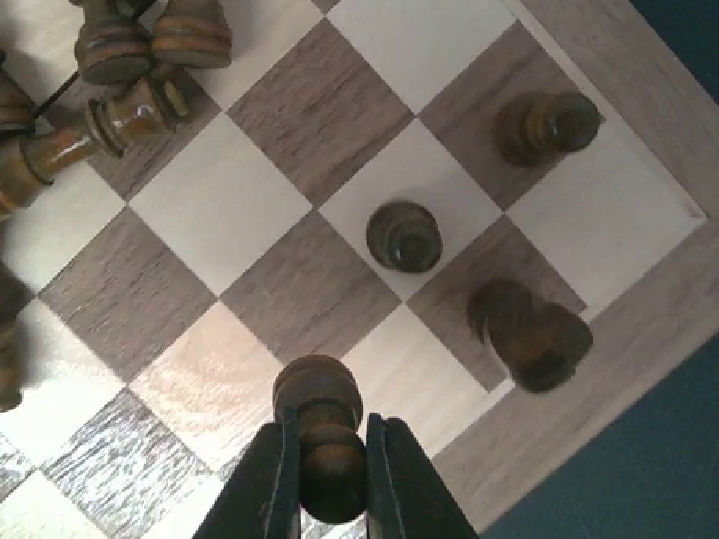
Prompt: Quick one: depth of pixel (99, 18)?
Options: 66 mm | 37 mm | 118 mm
Response: 118 mm

Prompt: How far off is pixel (236, 286) from whoever took this picture?
Options: 140 mm | 71 mm
Response: 140 mm

Prompt: As seen in the photo, which lies farther from the camera: pixel (90, 27) or pixel (542, 165)?
Options: pixel (542, 165) | pixel (90, 27)
Response: pixel (542, 165)

